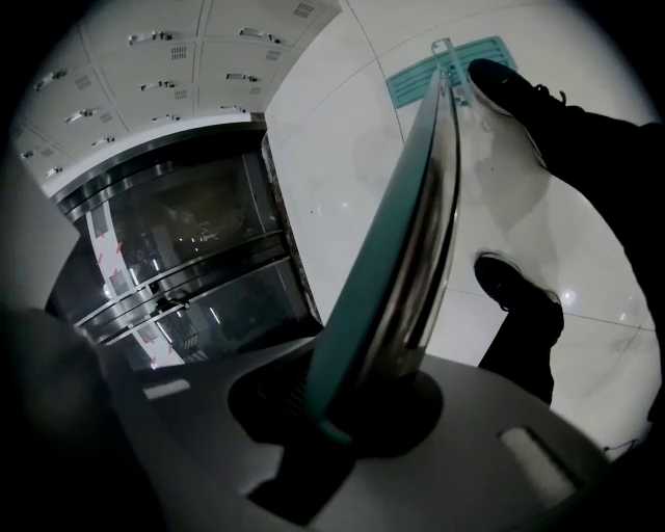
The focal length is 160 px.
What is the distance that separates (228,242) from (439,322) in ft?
4.102

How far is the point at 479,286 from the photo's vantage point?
31.9 cm

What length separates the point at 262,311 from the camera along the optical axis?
111.3cm

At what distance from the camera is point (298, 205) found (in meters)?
0.873

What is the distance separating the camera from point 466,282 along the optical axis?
34.5cm

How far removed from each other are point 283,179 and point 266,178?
10.27 inches

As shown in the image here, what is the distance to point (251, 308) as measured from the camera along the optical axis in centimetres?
106.1

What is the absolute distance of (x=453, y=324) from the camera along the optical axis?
407mm

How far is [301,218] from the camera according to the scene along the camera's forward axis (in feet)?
2.948

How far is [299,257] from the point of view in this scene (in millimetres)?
1151

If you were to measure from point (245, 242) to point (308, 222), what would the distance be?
51.8cm

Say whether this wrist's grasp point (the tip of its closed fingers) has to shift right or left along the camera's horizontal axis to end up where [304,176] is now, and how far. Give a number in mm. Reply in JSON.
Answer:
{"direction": "left", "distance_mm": 141}

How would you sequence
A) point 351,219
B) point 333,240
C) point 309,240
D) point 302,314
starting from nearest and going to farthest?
point 351,219 → point 333,240 → point 309,240 → point 302,314

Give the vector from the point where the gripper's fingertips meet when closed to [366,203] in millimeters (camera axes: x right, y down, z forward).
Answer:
(117, -262, 410)

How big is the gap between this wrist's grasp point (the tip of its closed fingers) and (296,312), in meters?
1.284

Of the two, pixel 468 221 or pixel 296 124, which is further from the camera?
pixel 296 124

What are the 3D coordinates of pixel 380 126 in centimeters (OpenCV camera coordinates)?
(13.3, -39.6, 35.7)

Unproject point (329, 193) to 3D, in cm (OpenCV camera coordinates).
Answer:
(-2.0, -29.8, 63.7)

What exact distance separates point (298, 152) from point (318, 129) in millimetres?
190

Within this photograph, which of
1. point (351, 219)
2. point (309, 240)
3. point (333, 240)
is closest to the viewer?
point (351, 219)

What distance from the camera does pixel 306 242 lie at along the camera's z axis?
969 mm

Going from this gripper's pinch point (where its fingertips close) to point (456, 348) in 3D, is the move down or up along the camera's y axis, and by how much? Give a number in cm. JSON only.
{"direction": "down", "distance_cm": 23.9}

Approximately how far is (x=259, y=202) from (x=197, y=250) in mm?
551

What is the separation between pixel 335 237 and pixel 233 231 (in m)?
0.763

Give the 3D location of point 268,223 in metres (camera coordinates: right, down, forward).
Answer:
(-0.501, -0.301, 1.123)

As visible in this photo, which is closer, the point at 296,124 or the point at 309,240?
the point at 296,124
